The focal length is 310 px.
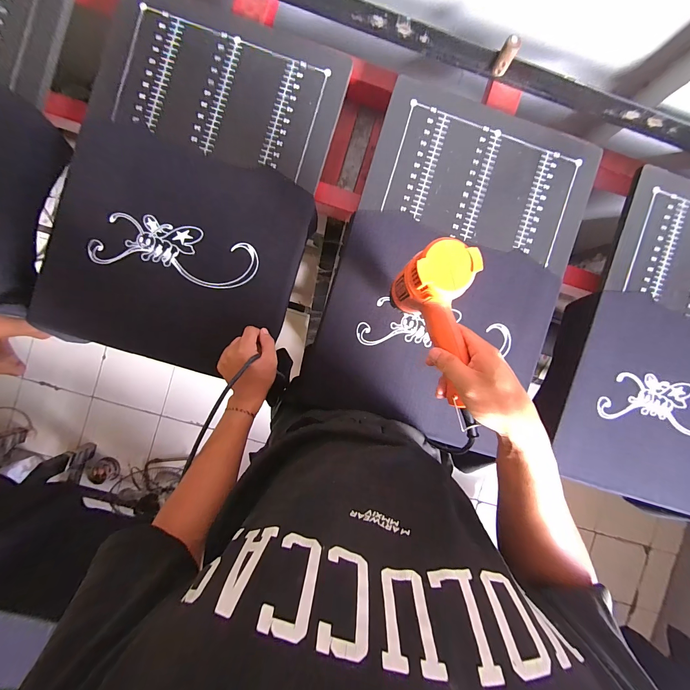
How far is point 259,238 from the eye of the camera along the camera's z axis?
544 mm

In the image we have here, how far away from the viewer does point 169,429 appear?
1.515 meters

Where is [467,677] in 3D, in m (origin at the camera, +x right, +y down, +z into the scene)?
(0.075, 0.203, 0.190)

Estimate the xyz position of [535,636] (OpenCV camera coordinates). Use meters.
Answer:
(0.138, 0.211, 0.225)

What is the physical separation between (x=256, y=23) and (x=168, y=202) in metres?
0.346

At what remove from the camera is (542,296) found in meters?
0.577

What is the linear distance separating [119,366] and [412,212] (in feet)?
5.042

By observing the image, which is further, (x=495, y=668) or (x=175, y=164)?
(x=175, y=164)

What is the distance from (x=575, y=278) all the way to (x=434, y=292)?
0.527 m

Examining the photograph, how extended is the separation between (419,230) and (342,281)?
0.167m

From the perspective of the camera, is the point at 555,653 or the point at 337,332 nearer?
the point at 555,653

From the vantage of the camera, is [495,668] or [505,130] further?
[505,130]

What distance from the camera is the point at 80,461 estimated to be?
1422 mm

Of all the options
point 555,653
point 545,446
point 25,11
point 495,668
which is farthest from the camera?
point 25,11

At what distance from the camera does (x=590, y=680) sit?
21.6 cm

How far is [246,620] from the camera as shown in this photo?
0.639ft

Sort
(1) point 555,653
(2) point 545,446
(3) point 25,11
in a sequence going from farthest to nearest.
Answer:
(3) point 25,11 → (2) point 545,446 → (1) point 555,653

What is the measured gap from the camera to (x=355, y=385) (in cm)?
56.2

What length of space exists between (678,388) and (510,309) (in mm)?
368

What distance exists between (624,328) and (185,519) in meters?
0.796

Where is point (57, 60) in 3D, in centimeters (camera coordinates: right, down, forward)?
(-50.1, -49.6, 54.3)

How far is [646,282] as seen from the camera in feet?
1.942

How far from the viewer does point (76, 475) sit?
141.6 centimetres
